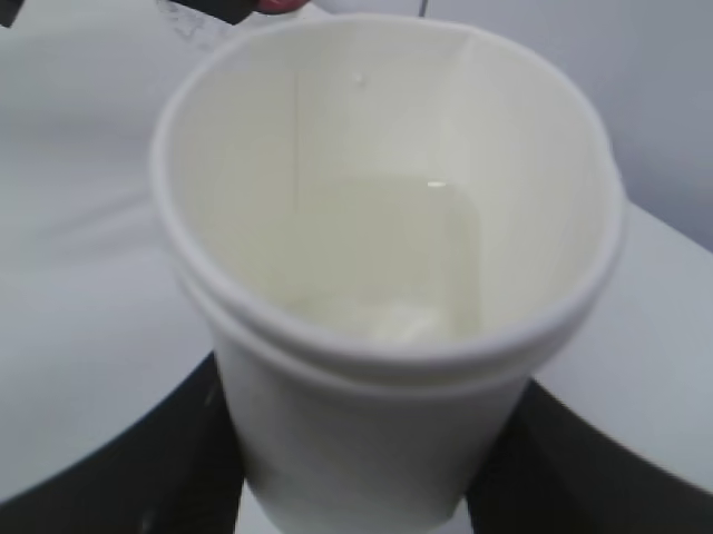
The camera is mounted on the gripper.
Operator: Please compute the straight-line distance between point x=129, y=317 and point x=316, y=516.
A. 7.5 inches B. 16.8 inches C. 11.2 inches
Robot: A
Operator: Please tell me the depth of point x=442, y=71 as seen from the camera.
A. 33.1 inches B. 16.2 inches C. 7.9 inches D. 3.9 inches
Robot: D
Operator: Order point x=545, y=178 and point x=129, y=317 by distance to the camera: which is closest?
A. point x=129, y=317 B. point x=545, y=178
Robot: B
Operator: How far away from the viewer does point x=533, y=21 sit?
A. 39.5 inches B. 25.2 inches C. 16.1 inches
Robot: C
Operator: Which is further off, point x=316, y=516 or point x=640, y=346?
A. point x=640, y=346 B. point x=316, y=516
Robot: A
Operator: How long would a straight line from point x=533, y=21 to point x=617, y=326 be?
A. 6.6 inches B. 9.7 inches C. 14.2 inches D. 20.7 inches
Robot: B
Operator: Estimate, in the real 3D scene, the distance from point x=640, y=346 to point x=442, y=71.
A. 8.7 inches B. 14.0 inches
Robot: A
